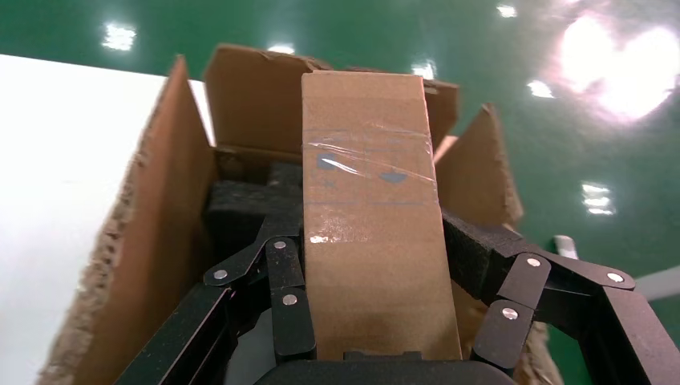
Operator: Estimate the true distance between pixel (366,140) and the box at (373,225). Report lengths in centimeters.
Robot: 3 cm.
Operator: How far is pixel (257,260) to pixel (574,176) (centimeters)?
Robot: 192 cm.
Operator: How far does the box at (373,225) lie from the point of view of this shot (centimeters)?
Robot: 13 cm.
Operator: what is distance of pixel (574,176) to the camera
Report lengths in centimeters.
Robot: 165 cm.
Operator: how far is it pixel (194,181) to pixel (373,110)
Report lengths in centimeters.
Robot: 29 cm.
